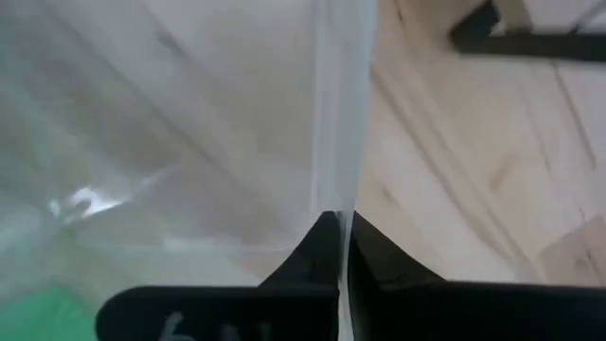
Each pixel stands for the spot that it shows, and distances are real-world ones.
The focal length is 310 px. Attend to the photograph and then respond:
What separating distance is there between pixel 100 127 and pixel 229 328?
0.133 m

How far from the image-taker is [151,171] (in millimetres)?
145

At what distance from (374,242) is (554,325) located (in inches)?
1.75

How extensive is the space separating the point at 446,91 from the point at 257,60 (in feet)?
0.305

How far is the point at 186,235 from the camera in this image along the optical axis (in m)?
0.158

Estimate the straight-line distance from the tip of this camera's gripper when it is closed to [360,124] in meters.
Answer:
0.062

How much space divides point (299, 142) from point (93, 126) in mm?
93

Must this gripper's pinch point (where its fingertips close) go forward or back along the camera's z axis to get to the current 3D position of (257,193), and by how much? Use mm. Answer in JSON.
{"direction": "forward", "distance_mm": 46}

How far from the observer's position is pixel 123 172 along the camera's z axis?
0.143m

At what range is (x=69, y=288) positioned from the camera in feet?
0.522

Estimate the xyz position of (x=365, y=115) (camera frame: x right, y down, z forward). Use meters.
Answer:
(0.030, -0.028, 0.150)

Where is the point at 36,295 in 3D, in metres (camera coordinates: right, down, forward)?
(-0.139, 0.064, 0.158)

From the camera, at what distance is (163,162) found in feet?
0.472

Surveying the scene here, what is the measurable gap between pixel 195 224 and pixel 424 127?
0.127 meters

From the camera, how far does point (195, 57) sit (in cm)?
13.1

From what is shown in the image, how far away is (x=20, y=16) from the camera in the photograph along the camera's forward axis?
4.63 inches

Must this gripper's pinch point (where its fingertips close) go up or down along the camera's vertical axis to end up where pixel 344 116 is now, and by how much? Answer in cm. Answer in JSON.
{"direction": "up", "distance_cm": 4.5}

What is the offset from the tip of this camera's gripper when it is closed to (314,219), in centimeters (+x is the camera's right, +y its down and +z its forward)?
(-0.5, 0.7, 5.6)

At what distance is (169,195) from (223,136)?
0.133ft

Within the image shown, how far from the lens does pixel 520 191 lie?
177 millimetres

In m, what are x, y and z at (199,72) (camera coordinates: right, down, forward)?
(-0.045, -0.043, 0.133)

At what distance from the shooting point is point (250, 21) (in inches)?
5.08
